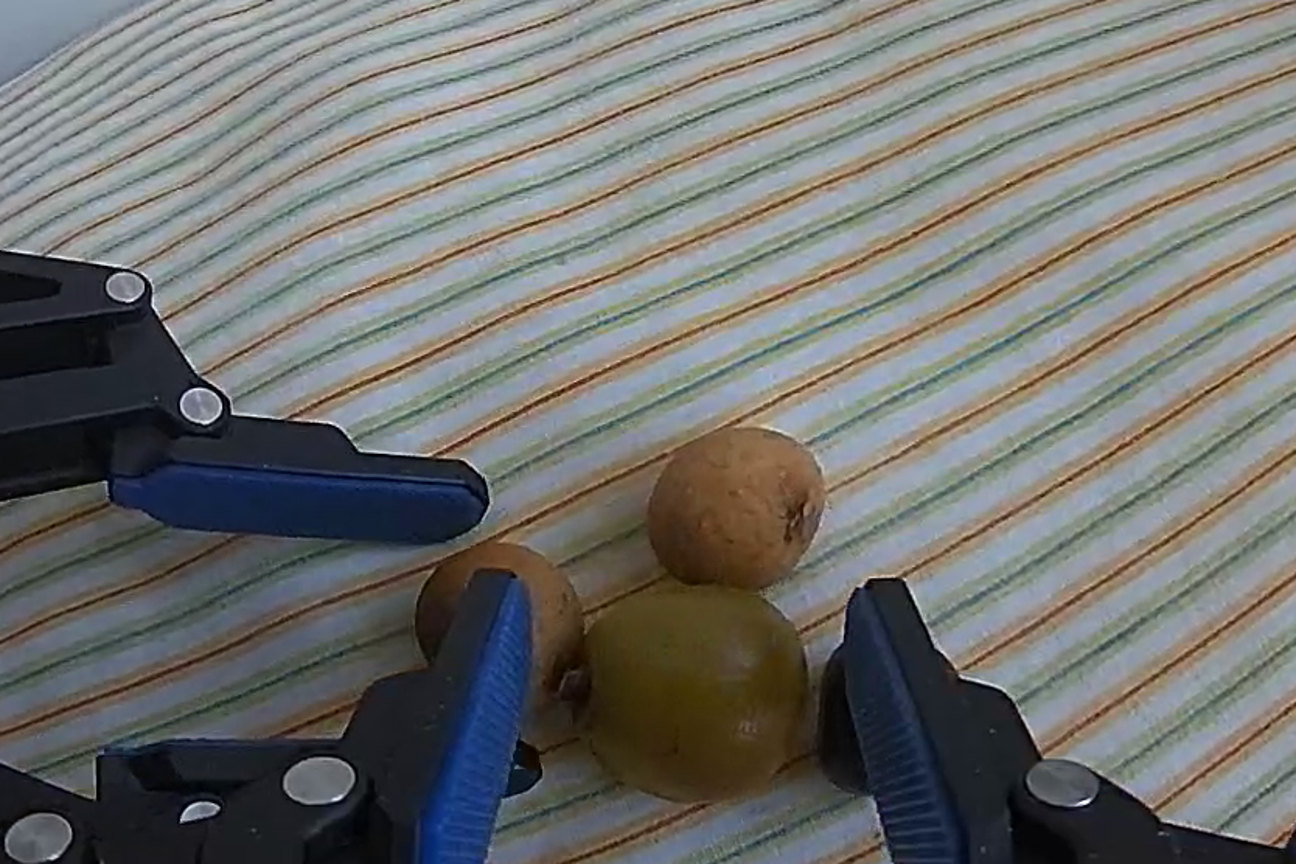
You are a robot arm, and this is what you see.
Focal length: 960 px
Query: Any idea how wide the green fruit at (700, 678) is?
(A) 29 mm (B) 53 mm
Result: (A) 29 mm
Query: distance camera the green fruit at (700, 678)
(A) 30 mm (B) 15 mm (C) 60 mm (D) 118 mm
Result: (D) 118 mm
